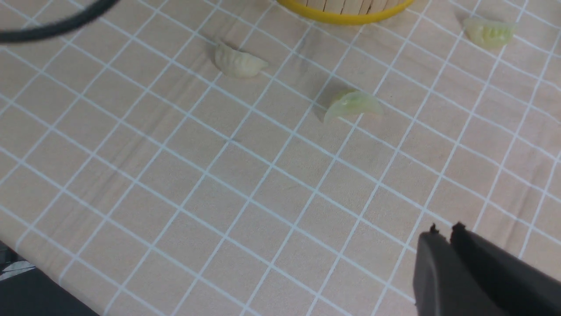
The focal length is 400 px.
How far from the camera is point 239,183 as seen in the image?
374mm

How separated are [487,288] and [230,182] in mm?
305

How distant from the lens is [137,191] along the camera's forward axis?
1.195 feet

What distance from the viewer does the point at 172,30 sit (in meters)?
0.42

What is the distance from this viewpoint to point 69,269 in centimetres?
33.9

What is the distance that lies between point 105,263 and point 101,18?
0.827 feet

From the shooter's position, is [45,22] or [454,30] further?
[454,30]

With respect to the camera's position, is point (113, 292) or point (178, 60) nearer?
point (113, 292)

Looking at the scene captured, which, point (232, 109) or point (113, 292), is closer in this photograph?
point (113, 292)

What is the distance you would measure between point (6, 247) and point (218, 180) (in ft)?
0.65

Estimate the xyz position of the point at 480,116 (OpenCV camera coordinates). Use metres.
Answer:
(0.199, -0.050, 0.415)

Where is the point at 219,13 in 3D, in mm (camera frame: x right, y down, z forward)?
(-74, -163, 430)

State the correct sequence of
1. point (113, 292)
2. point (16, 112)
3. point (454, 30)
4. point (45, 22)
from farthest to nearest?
point (454, 30) > point (45, 22) > point (16, 112) > point (113, 292)

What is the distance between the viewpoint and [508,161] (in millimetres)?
401

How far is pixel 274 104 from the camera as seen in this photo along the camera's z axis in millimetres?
402

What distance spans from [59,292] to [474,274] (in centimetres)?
38.0

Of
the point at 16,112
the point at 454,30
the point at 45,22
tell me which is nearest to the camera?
the point at 16,112

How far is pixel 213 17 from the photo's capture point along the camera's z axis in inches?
16.85

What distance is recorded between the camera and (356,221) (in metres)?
0.37

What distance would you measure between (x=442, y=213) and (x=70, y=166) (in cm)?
34.9

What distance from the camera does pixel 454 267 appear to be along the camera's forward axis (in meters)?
0.09

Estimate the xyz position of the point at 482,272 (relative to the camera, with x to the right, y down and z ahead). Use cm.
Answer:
(4.3, 2.4, 8.9)

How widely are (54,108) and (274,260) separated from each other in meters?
0.26
